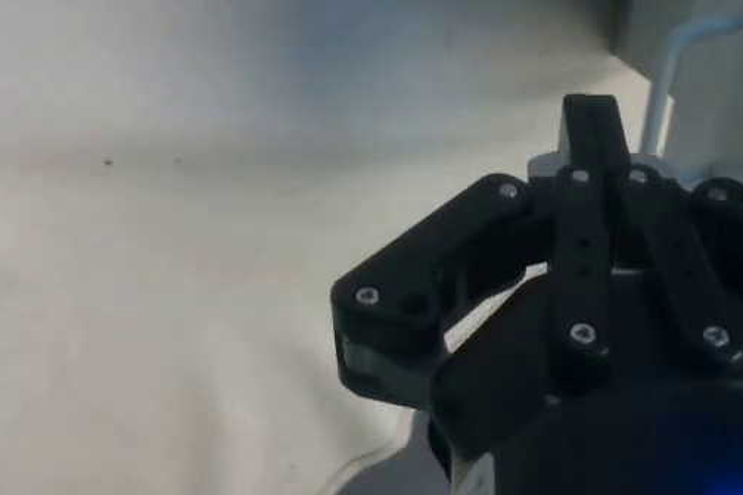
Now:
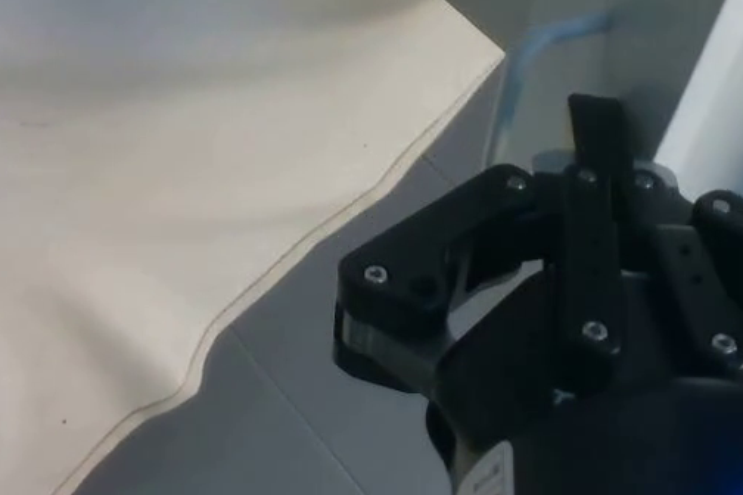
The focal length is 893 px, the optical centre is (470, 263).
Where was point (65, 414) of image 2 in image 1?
[294, 460]
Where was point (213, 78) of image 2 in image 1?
[427, 151]
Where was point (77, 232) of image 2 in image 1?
[312, 289]
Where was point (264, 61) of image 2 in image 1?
[471, 134]
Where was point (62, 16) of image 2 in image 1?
[310, 101]
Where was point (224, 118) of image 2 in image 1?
[436, 187]
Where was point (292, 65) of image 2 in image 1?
[495, 137]
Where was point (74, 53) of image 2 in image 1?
[318, 132]
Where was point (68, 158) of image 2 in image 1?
[309, 223]
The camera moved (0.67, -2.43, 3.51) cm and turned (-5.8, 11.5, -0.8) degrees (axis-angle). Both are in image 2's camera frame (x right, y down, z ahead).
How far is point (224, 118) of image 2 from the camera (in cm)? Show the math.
Match in image 1: (436, 187)
Lens distortion: small
Without the rotation = (436, 187) rotated by (5.8, -11.5, 0.8) degrees = (252, 89)
Disparity in y = 89 - 118 = -29 px
Pixels from centre = 89 - 263 = -174 px
Depth = (focal length · move down - pixels from centre · move ahead) / disparity = (893 · (-2.43) - (-174) · 3.51) / (-29) = (-2169.99 - (-610.74)) / (-29) = -1559.25 / (-29) = 53.8 cm
